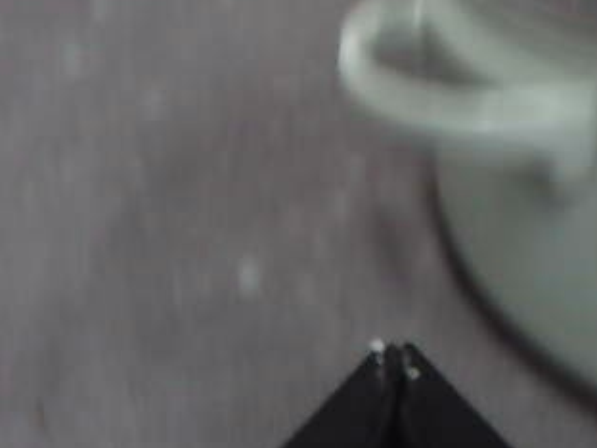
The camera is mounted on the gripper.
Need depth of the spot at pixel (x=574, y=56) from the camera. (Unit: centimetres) 17.8 centimetres
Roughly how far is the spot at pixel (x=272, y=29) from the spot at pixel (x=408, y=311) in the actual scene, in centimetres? 23.8 centimetres
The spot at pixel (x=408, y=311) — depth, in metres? 0.304 metres
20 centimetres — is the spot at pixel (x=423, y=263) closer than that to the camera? No
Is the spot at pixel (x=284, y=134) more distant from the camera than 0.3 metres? Yes
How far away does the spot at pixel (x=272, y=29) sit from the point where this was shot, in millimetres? 489 millimetres
